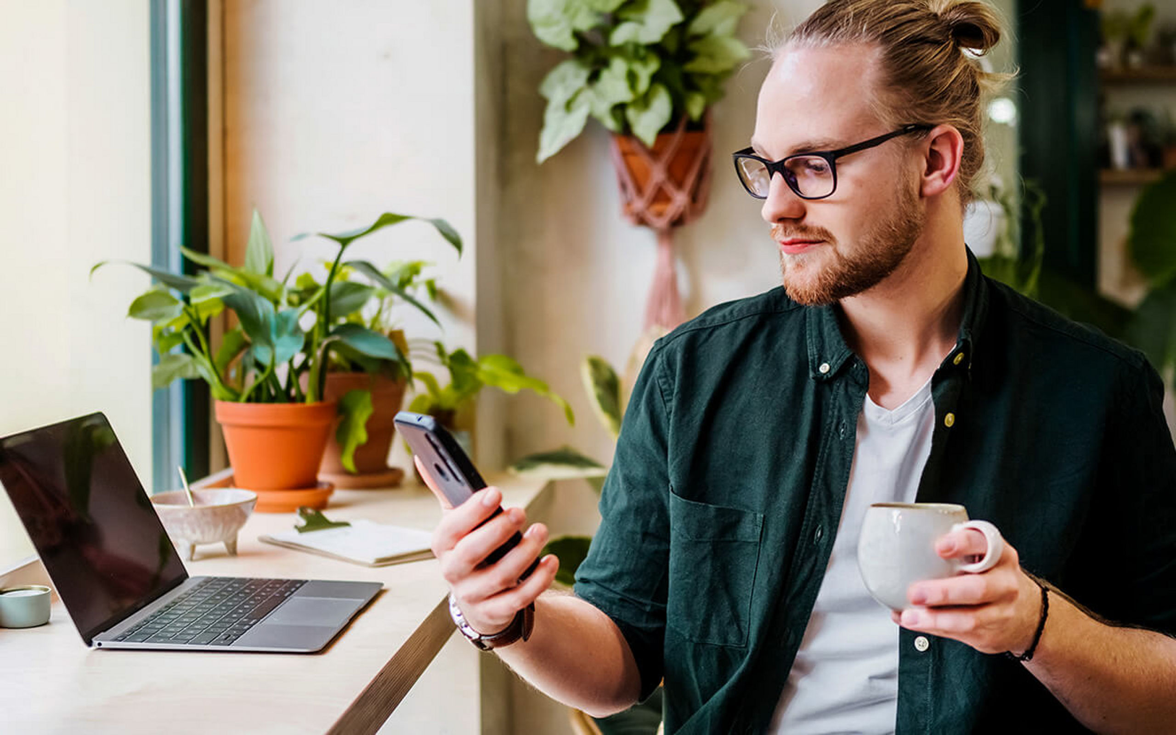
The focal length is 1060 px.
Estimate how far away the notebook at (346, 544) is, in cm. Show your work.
Edges: (278, 532), (431, 557)
Actual span ≈ 23.9 cm
Span in the image = √((431 - 278)² + (557 - 532)²) = 155 px
Depth = focal length × actual span / span in the image = 1060 × 23.9 / 155 = 163.4 cm
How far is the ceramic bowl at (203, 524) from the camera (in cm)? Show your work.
Edges: (151, 498), (256, 498)
Actual span ≈ 15.0 cm
Span in the image = 256 - 151 = 105 px
Depth = focal length × actual span / span in the image = 1060 × 15.0 / 105 = 151.4 cm
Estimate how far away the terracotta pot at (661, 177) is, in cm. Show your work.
Edges: (662, 133), (662, 231)
Actual span ≈ 22.2 cm
Span in the image = 231 - 133 = 98 px
Depth = focal length × actual span / span in the image = 1060 × 22.2 / 98 = 240.1 cm
